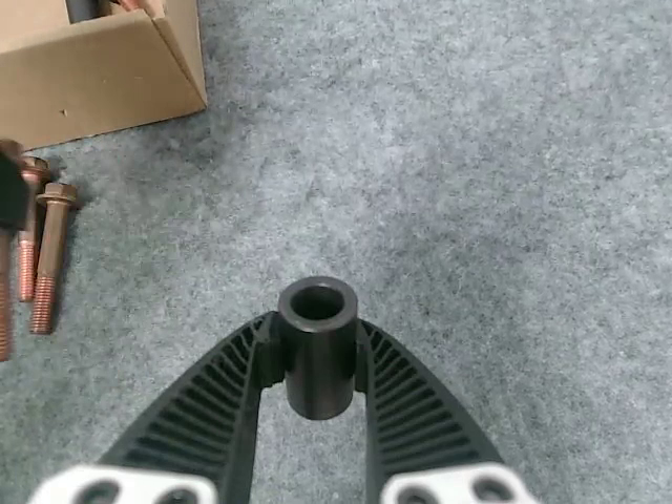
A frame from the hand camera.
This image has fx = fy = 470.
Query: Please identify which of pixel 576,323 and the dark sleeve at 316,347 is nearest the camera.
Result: dark sleeve at 316,347
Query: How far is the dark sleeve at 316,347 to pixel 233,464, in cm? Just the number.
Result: 4
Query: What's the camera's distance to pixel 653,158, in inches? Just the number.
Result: 9
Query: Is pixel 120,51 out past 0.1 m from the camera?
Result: Yes.
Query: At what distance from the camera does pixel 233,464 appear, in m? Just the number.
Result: 0.08
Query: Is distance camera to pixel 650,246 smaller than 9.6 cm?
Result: No.
